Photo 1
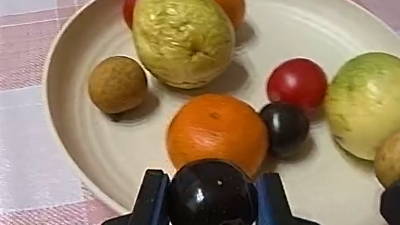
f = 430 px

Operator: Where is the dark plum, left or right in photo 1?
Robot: Right
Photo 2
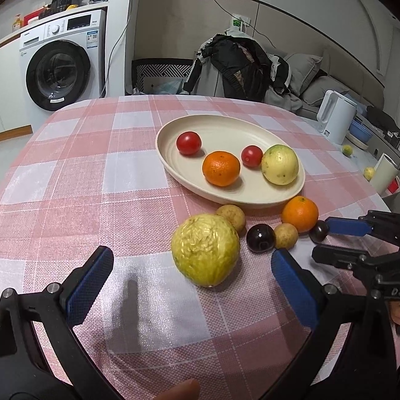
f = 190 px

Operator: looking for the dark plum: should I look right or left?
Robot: Right
